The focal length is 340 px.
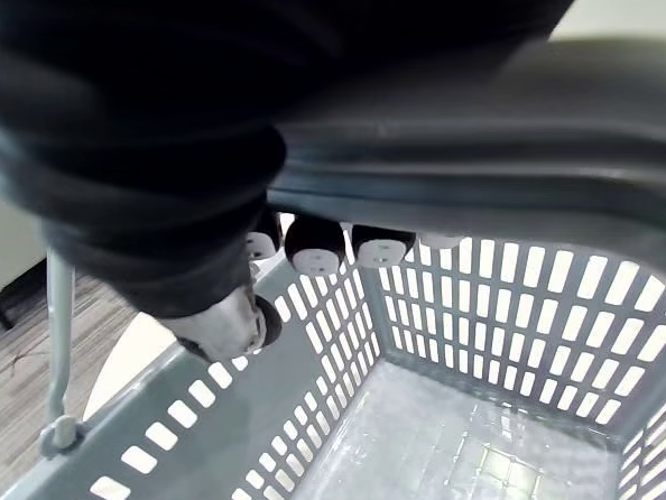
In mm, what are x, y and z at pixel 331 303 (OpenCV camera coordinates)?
(-1, 41, 254)

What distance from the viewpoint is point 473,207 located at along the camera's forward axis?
0.06m

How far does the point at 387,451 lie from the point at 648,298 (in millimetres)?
208

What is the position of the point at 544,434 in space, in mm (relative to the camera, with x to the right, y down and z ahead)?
(168, 147, 266)

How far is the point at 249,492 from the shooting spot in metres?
0.21

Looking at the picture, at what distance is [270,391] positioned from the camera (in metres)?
0.22

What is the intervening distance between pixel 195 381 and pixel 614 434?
0.30m

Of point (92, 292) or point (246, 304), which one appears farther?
point (92, 292)

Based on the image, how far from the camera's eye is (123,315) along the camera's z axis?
1.18 m

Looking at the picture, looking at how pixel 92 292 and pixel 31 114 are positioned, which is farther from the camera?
pixel 92 292

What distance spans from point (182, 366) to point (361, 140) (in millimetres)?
144

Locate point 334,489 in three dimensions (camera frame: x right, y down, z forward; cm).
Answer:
(0.2, 18.9, 25.6)

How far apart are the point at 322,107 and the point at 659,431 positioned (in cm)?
28.1

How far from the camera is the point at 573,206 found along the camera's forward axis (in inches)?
2.17

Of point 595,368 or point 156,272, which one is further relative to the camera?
point 595,368

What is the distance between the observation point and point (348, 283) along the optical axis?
0.874 ft

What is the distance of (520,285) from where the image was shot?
0.23m

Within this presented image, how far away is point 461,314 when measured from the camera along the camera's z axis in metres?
0.27

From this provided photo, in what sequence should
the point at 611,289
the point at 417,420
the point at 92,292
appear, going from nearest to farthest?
the point at 611,289 → the point at 417,420 → the point at 92,292

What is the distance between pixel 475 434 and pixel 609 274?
0.531 feet

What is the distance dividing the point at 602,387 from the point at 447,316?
112mm

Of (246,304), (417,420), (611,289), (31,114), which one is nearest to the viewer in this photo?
(31,114)

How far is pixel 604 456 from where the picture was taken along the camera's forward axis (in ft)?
0.80
